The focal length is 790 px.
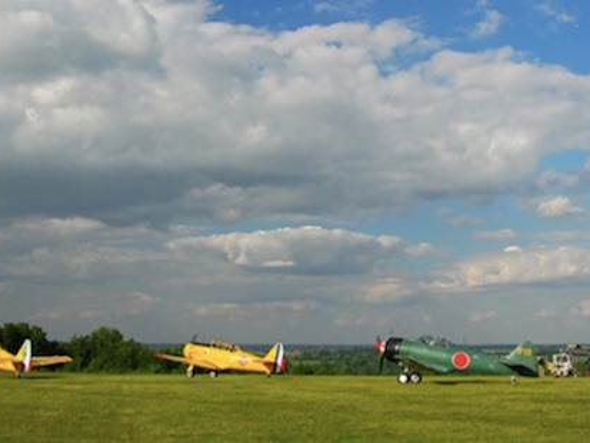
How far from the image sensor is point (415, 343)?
99.0 feet

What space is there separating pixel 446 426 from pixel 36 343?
70.4 metres

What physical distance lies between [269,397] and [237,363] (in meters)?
14.7

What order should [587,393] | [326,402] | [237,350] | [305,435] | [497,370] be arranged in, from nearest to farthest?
[305,435] → [326,402] → [587,393] → [497,370] → [237,350]

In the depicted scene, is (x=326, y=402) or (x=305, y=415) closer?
(x=305, y=415)

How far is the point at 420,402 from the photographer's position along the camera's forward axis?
67.4 feet

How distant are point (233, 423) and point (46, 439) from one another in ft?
12.4

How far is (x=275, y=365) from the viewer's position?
117ft

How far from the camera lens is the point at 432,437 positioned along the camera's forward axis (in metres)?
13.2

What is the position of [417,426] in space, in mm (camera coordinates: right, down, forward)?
(2310, 3860, 14895)

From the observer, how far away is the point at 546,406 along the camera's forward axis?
19.4m

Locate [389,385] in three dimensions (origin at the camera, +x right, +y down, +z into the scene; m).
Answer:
(3.44, 5.97, 28.85)

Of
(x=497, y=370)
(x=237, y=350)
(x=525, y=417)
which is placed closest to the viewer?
(x=525, y=417)

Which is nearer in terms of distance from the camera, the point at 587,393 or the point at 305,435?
the point at 305,435

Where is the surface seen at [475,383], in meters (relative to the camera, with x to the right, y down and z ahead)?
(6.75, 6.09, 29.76)

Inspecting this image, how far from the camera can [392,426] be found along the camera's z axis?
586 inches

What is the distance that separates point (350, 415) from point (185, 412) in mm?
3631

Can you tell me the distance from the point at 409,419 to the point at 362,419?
3.16 feet

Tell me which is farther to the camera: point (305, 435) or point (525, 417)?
point (525, 417)

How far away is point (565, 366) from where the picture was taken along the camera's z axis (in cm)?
4235

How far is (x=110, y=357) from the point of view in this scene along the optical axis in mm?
70191

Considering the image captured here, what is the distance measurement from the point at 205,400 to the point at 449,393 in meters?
7.73

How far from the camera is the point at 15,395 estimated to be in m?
22.0
